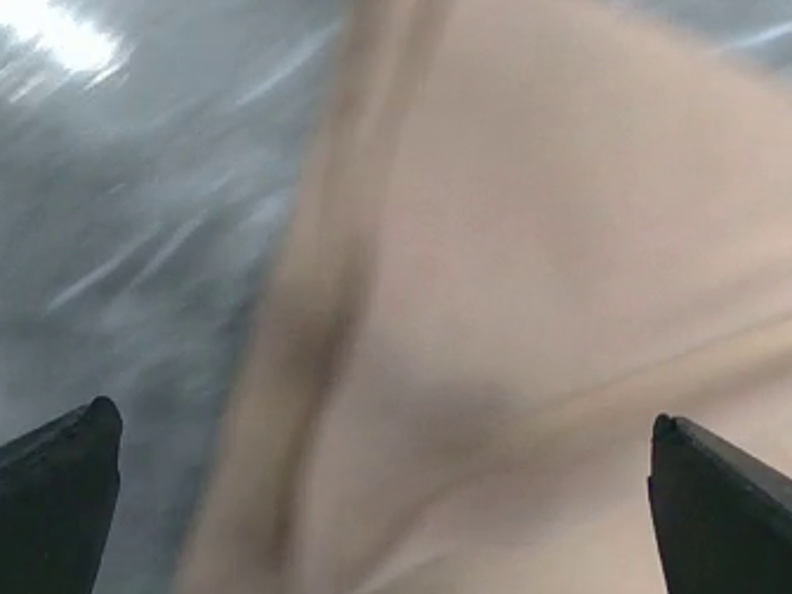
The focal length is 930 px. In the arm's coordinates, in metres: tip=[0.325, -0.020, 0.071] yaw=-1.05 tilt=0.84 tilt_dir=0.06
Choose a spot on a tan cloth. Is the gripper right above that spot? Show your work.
Tan cloth: pixel (576, 227)
Where the gripper would land: (277, 367)
Gap right in the picture ≈ 0.074 m
Gap up in the picture ≈ 0.030 m
Picture right, in the arm's axes = (cos(yaw), sin(yaw)) = (cos(-1.05), sin(-1.05)) = (0.498, -0.867)
Picture up, in the arm's axes = (-sin(yaw), cos(yaw)) = (0.867, 0.498)
Move = gap right × picture right + gap up × picture up = 0.074 × (0.498, -0.867) + 0.030 × (0.867, 0.498) = (0.063, -0.049) m
Target = tip + move = (0.325, -0.020) + (0.063, -0.049) = (0.388, -0.069) m
Length of the move = √(0.063² + (-0.049)²) = 0.080 m
Lined up (within 0.02 m)? 0.080 ≥ 0.02, so no
